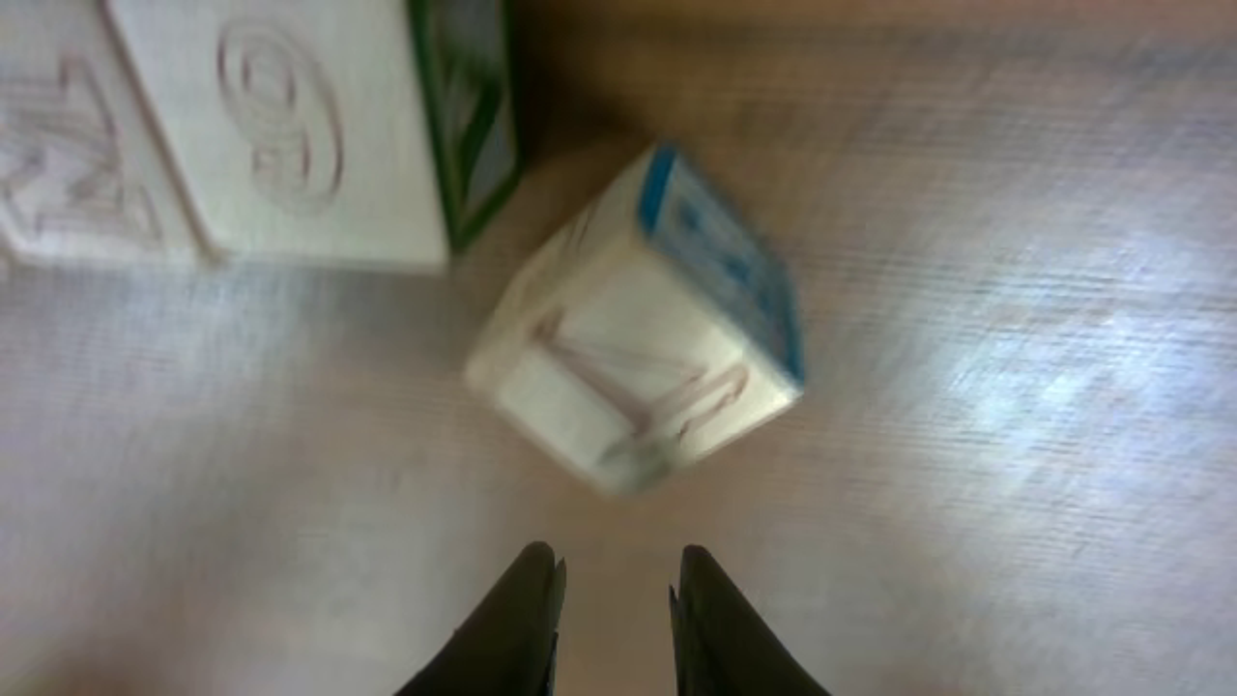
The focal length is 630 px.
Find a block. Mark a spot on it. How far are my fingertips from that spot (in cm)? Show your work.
Where the fingertips would meet: pixel (611, 576), depth ≈ 9.5 cm
Block: pixel (638, 356), depth ≈ 7.2 cm
Ahead = object depth - fingertip depth = 7.2 - 9.5 = -2.3 cm
Right of the fingertips ≈ 0.3 cm
Down from the fingertips ≈ -3.4 cm
Straight-line distance = sqrt(ahead^2 + right^2 + down^2) = sqrt((-2.3)^2 + 0.3^2 + (-3.4)^2) = 4.1 cm
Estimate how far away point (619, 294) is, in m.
0.068
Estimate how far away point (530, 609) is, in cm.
7.2
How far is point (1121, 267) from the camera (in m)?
0.087
